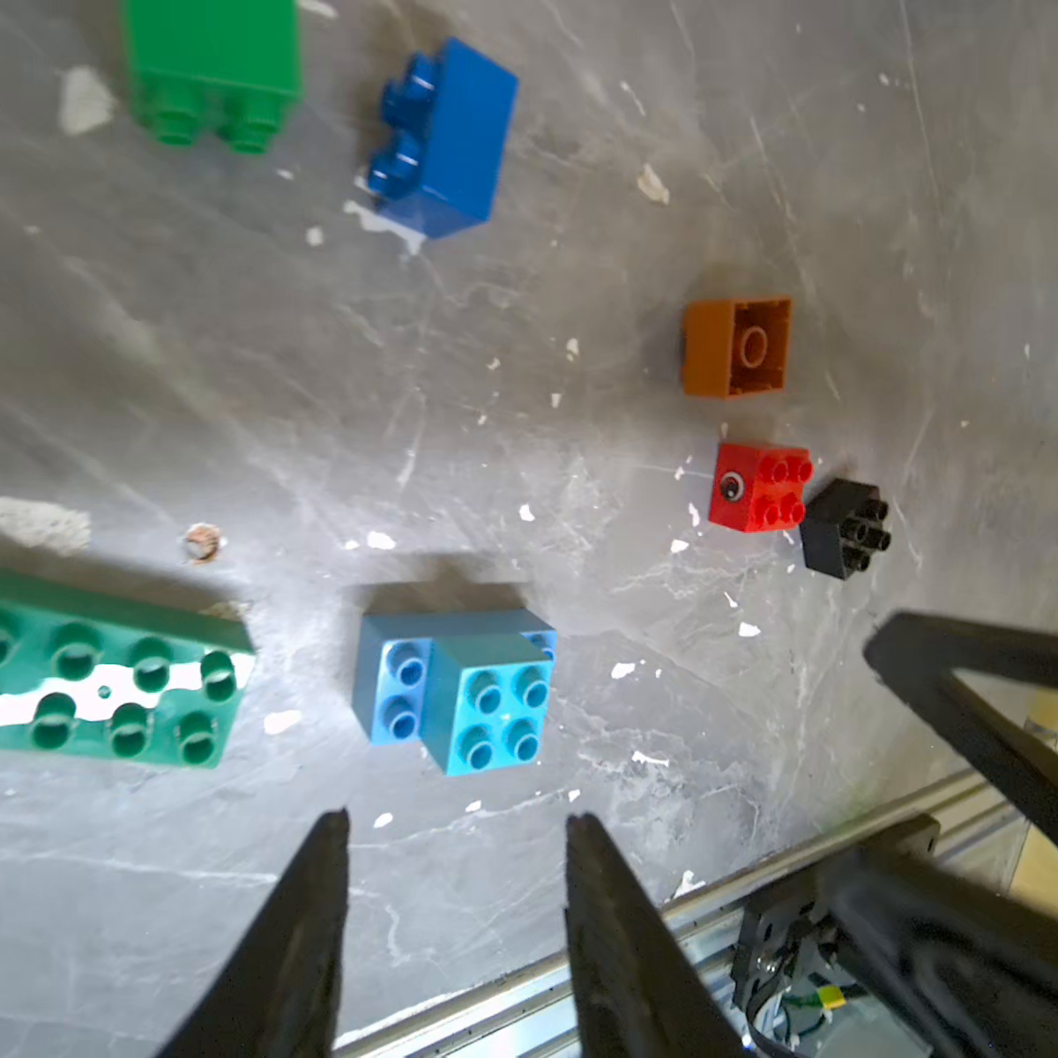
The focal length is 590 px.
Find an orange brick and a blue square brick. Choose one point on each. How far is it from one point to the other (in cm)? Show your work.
Orange brick: at (735, 332), depth ≈ 21.0 cm
Blue square brick: at (447, 112), depth ≈ 13.4 cm
Difference across the image ≈ 10.5 cm
Depth difference = 21.0 − 13.4 = 7.6 cm
Total distance = √(difference across the image² + depth difference²) = √(10.5² + 7.6²) = 13.0 cm
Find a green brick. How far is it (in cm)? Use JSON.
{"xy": [70, 670], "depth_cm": 13.2}
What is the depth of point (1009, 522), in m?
0.39
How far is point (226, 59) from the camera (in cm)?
11.3
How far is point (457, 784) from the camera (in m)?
0.22
